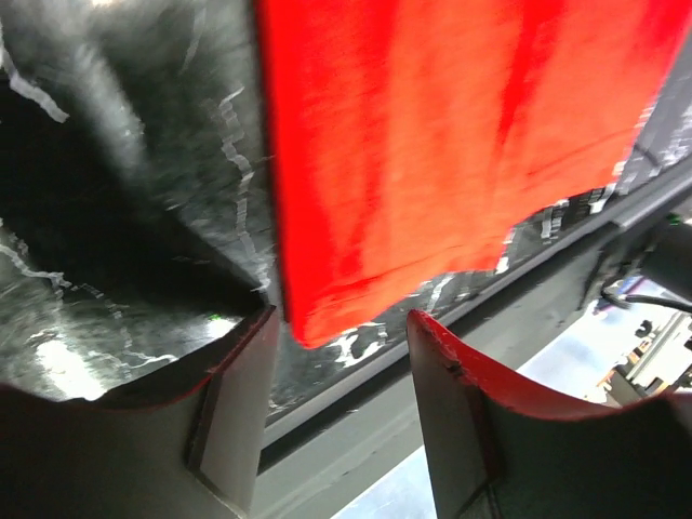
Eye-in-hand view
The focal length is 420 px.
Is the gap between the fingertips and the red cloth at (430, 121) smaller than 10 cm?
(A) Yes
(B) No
(A) Yes
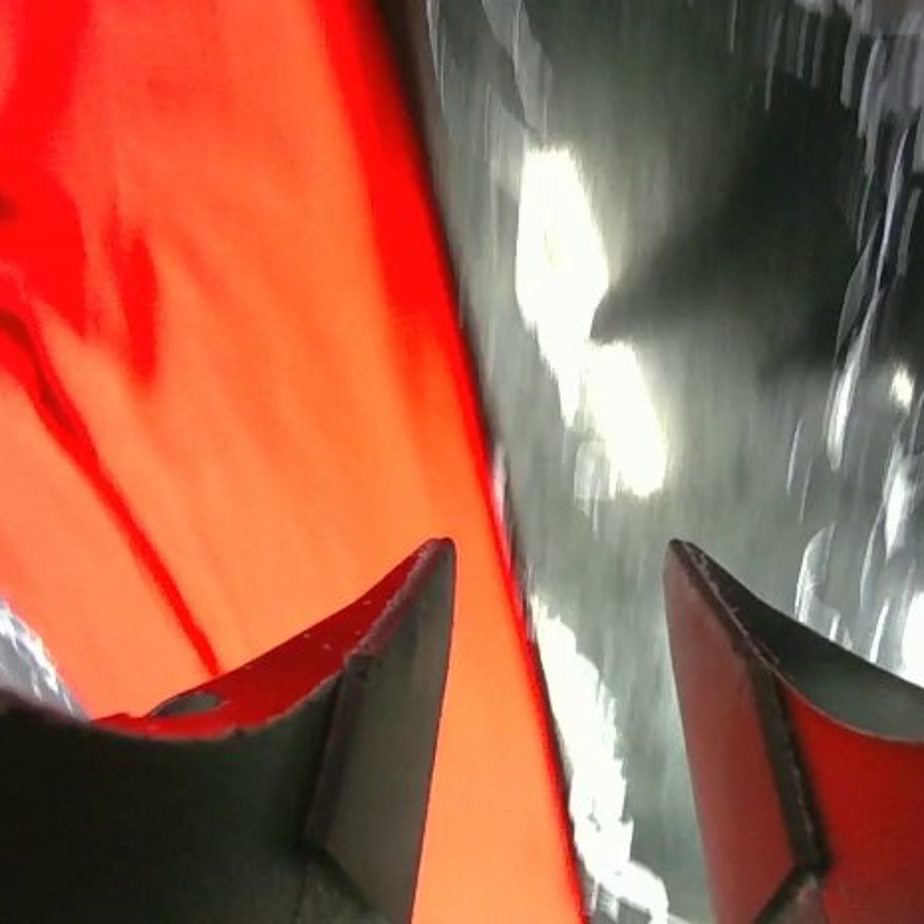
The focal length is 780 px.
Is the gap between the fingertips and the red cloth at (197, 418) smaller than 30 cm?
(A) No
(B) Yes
(B) Yes
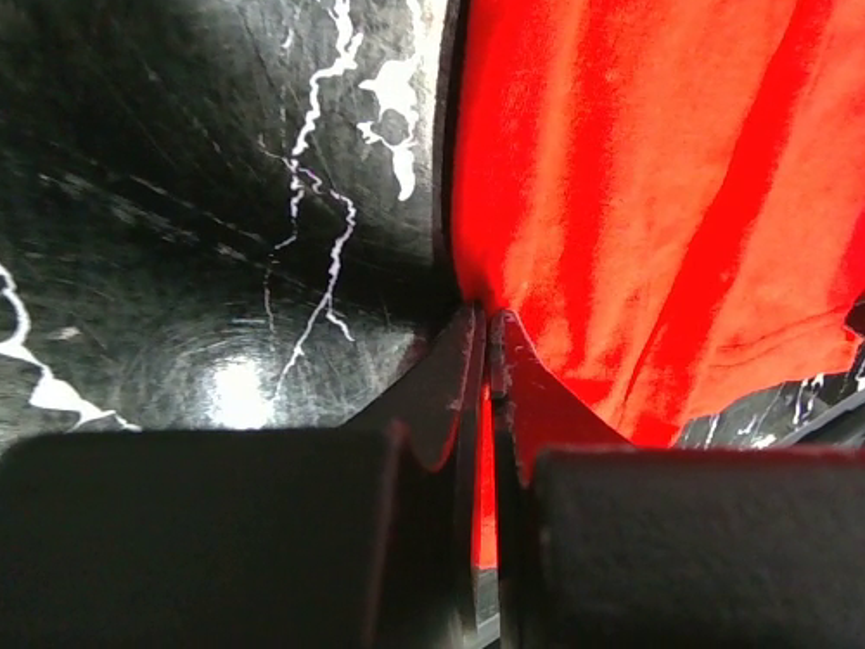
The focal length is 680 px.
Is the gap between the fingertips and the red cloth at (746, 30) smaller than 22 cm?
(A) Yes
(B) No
(A) Yes
